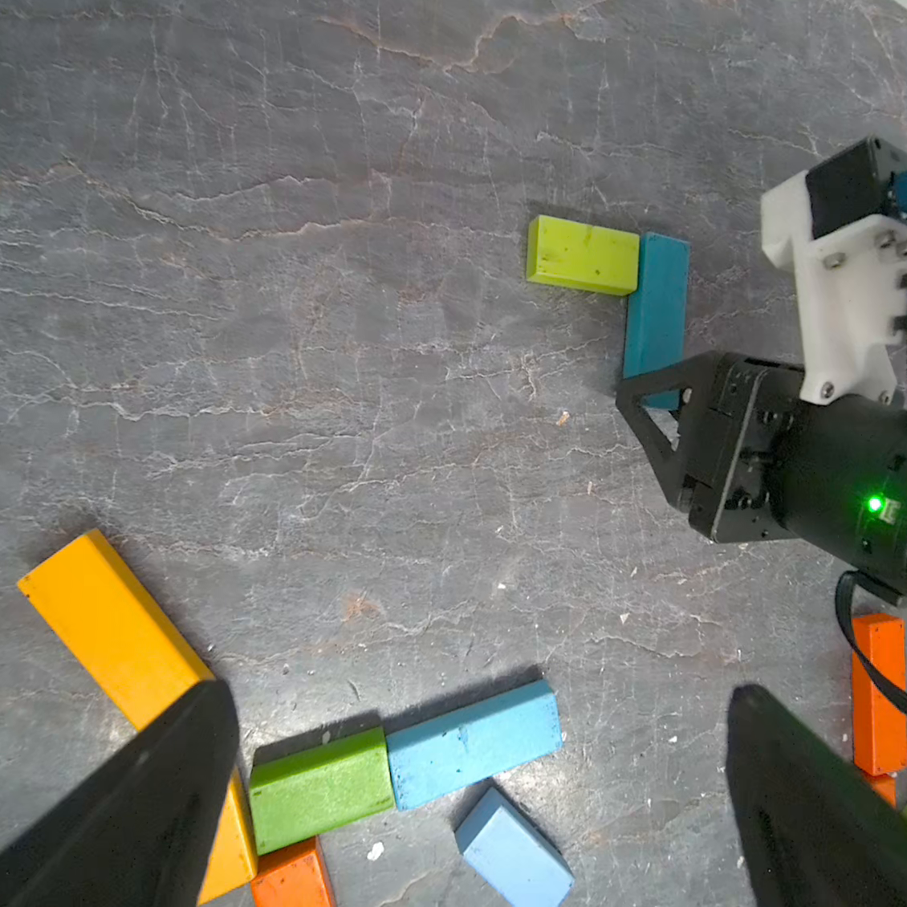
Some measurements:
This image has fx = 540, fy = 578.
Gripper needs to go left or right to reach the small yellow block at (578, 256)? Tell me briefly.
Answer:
It's right for the small yellow block at (578, 256).
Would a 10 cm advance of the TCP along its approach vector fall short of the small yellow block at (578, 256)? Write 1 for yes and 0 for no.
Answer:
1
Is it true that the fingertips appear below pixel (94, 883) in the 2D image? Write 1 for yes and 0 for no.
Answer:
0.
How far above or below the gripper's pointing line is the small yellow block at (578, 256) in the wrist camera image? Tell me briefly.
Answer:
Should be 2.8 cm up.
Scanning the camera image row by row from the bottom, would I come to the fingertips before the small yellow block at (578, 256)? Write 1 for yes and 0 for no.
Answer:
1.
